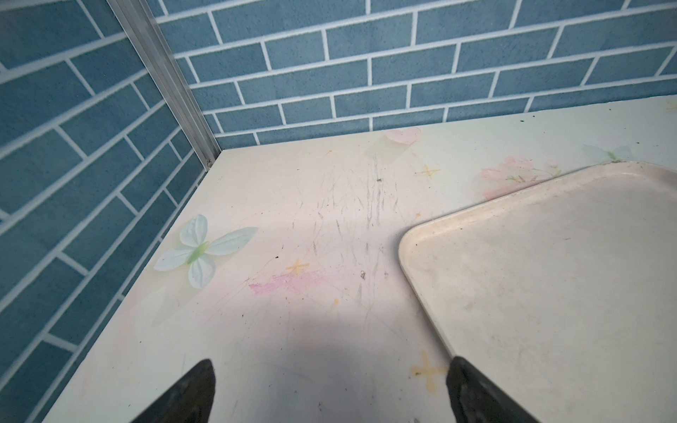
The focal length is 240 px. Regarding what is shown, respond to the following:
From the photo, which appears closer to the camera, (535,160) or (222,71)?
(535,160)

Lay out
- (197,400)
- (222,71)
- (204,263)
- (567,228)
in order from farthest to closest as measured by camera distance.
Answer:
(222,71) > (204,263) > (567,228) > (197,400)

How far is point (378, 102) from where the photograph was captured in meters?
0.388

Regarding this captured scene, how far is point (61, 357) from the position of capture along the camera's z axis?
0.246 metres

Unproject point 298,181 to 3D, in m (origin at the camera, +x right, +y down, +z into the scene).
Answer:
(-0.046, -0.058, 0.335)

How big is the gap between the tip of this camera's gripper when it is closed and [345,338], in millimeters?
98

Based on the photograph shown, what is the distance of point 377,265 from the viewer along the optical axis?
22.4cm

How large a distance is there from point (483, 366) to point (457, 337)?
0.021m

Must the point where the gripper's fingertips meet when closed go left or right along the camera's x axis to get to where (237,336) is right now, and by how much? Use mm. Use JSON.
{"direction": "left", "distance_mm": 80}

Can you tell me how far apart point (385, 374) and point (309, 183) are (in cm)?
23.1

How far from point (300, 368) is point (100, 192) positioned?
0.316 metres

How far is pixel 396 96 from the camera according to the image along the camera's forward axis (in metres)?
0.379

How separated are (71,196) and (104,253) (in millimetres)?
69

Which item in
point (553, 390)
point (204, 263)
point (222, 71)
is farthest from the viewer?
point (222, 71)

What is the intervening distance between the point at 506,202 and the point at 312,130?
321mm

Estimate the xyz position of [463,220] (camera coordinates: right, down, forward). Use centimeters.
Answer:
(13.2, -0.5, 23.7)

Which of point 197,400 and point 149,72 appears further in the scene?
point 149,72

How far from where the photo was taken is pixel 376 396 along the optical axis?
158 millimetres

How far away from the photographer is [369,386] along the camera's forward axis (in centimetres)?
16.3

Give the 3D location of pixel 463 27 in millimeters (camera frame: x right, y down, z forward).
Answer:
(175, -245, 313)

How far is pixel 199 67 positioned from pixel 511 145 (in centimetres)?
47.3

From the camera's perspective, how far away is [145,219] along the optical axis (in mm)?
348

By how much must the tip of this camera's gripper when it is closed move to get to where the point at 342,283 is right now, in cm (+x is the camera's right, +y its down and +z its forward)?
(1.1, 0.0, 12.3)

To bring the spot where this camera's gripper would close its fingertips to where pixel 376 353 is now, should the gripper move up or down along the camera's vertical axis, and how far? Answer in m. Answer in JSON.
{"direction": "down", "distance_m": 0.038}

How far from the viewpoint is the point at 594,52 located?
0.322 m

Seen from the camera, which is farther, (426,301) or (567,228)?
(567,228)

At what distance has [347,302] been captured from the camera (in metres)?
0.205
